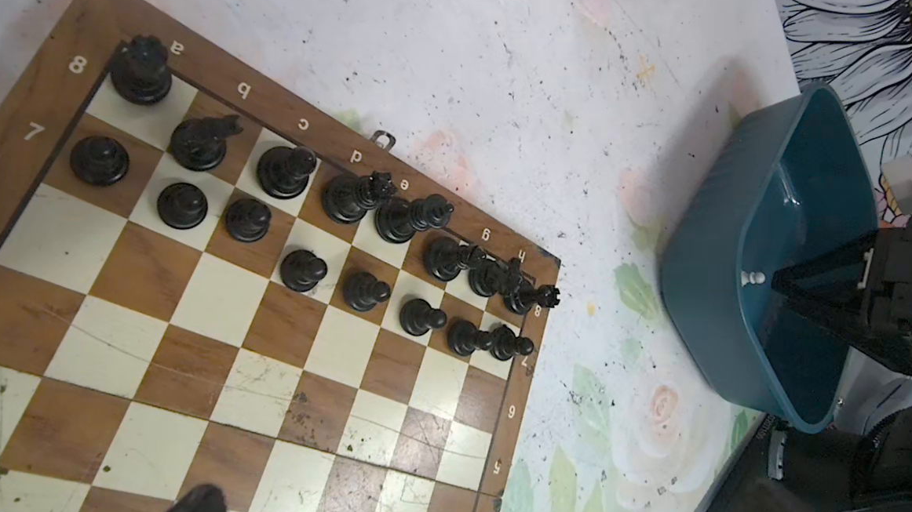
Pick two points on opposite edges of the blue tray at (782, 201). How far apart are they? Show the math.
True size: about 22.5 cm
Opposite edges: (733, 401), (803, 90)
Size in the image = sqrt((803 - 733)^2 + (401 - 90)^2) = 319 px
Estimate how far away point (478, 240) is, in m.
0.269
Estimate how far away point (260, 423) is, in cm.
20.0
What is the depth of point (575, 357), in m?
0.324
